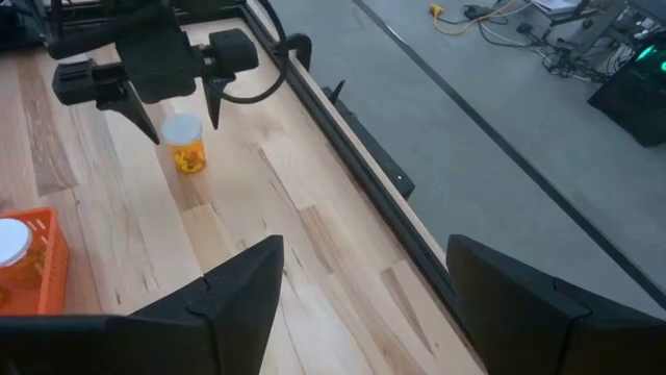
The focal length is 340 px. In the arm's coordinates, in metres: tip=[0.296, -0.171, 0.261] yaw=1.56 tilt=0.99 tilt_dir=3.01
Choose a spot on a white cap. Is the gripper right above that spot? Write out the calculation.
White cap: pixel (15, 230)
Spot straight below the gripper: (291, 367)
Gap right in the image ≈ -0.255 m
Gap up in the image ≈ 0.090 m
Image right, in the arm's axes = (cos(yaw), sin(yaw)) = (cos(1.56), sin(1.56)) = (0.011, 1.000)
Image up, in the arm's axes = (-sin(yaw), cos(yaw)) = (-1.000, 0.011)
Move = gap right · image right + gap up · image up = -0.255 · (0.011, 1.000) + 0.090 · (-1.000, 0.011) = (-0.093, -0.254) m
Goal = tip + move = (0.296, -0.171) + (-0.093, -0.254) = (0.203, -0.425) m
Length of the move = √((-0.093)² + (-0.254)²) = 0.270 m
Lined up (within 0.02 m)? 0.270 ≥ 0.02, so no
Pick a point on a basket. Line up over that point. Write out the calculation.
Basket: pixel (47, 296)
Spot straight below the gripper: (291, 367)
Gap right in the image ≈ -0.214 m
Gap up in the image ≈ 0.040 m
Image right, in the arm's axes = (cos(yaw), sin(yaw)) = (cos(1.56), sin(1.56)) = (0.011, 1.000)
Image up, in the arm's axes = (-sin(yaw), cos(yaw)) = (-1.000, 0.011)
Move = gap right · image right + gap up · image up = -0.214 · (0.011, 1.000) + 0.040 · (-1.000, 0.011) = (-0.042, -0.214) m
Goal = tip + move = (0.296, -0.171) + (-0.042, -0.214) = (0.254, -0.385) m
Length of the move = √((-0.042)² + (-0.214)²) = 0.218 m
Lined up before the move (within 0.02 m)? 0.218 ≥ 0.02, so no
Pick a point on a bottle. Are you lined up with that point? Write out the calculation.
Bottle: pixel (22, 255)
Spot straight below the gripper: (291, 367)
Gap right in the image ≈ -0.244 m
Gap up in the image ≈ 0.070 m
Image right, in the arm's axes = (cos(yaw), sin(yaw)) = (cos(1.56), sin(1.56)) = (0.011, 1.000)
Image up, in the arm's axes = (-sin(yaw), cos(yaw)) = (-1.000, 0.011)
Move = gap right · image right + gap up · image up = -0.244 · (0.011, 1.000) + 0.070 · (-1.000, 0.011) = (-0.073, -0.243) m
Goal = tip + move = (0.296, -0.171) + (-0.073, -0.243) = (0.223, -0.414) m
Length of the move = √((-0.073)² + (-0.243)²) = 0.254 m
Lined up (within 0.02 m)? 0.254 ≥ 0.02, so no
